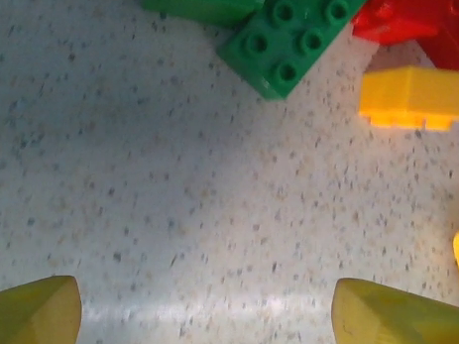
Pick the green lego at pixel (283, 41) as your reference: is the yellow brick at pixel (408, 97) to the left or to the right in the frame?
Right.
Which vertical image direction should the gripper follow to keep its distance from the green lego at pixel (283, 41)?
Down.
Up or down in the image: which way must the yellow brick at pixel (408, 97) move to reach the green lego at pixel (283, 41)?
Up.
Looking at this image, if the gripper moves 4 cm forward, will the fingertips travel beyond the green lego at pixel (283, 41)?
No.
